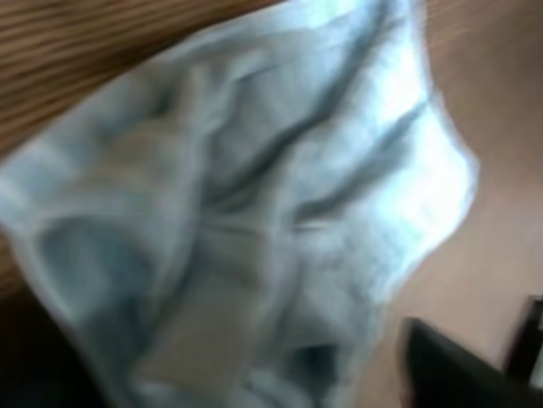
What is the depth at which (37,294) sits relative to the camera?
85mm

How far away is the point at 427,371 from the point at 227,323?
51mm

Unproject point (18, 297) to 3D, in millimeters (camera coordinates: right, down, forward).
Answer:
(-59, 22, 83)

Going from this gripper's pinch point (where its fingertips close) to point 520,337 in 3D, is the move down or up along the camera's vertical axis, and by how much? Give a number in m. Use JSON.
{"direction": "down", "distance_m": 0.115}

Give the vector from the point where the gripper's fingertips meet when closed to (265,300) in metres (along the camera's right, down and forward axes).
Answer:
(0.003, -0.005, 0.015)

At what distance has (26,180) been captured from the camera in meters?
0.081

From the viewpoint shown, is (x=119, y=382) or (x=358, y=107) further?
(x=358, y=107)

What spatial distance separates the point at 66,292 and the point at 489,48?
0.295m

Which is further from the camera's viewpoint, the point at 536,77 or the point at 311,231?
the point at 536,77

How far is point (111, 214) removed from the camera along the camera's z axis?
0.285 feet

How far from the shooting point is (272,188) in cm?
11.7

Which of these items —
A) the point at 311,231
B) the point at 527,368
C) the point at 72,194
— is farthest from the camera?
the point at 527,368

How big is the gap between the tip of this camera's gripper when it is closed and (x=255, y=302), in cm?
1.4

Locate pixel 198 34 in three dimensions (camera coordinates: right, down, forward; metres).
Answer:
(-0.021, -0.050, 0.106)

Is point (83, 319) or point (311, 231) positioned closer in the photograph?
point (83, 319)

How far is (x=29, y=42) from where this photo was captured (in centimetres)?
7.9

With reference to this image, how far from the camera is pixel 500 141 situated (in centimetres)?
29.7

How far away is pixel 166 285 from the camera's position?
99mm

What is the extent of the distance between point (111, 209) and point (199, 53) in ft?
0.173

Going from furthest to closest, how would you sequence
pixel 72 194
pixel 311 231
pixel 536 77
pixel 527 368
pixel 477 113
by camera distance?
pixel 527 368
pixel 536 77
pixel 477 113
pixel 311 231
pixel 72 194

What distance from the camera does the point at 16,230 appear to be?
8.0 cm

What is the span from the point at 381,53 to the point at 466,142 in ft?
0.421

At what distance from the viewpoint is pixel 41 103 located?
0.082m

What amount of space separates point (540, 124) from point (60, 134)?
432mm

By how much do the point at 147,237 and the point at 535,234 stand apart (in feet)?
1.511

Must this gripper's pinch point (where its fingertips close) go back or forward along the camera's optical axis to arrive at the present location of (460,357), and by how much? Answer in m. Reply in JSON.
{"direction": "back", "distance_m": 0.023}

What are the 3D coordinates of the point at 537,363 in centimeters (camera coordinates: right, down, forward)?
(28.1, 16.8, 39.4)
